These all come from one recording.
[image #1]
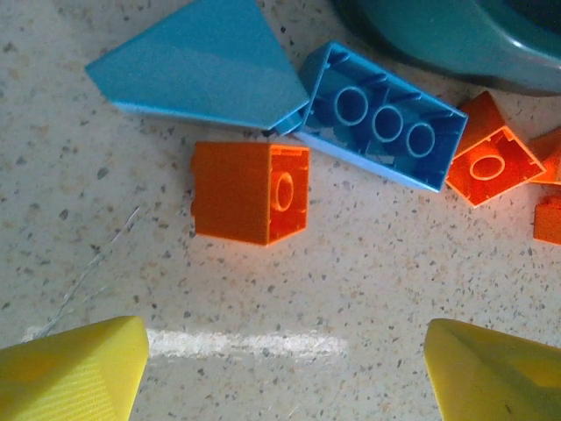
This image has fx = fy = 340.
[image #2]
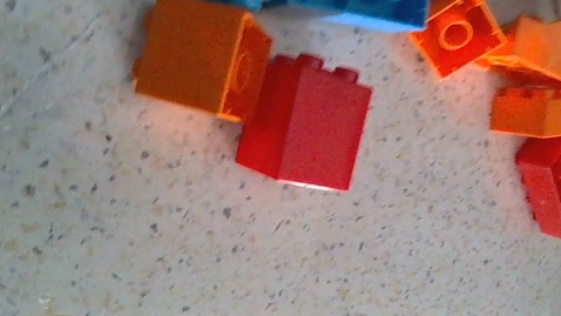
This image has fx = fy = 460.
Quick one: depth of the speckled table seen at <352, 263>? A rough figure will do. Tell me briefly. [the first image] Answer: Around 153 mm.
